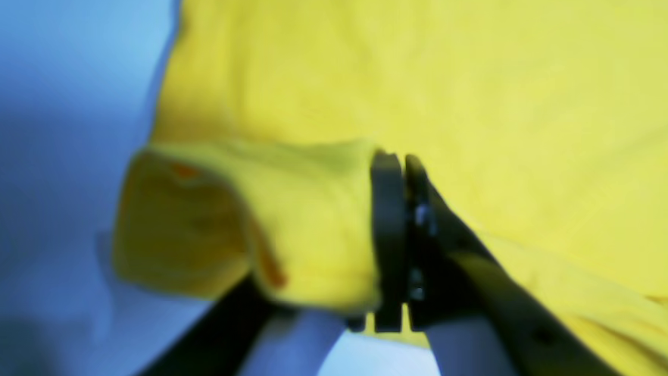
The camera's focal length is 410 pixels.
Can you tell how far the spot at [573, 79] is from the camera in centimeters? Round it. 20
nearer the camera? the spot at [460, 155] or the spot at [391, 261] spot at [391, 261]
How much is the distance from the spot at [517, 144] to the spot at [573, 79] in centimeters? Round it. 5
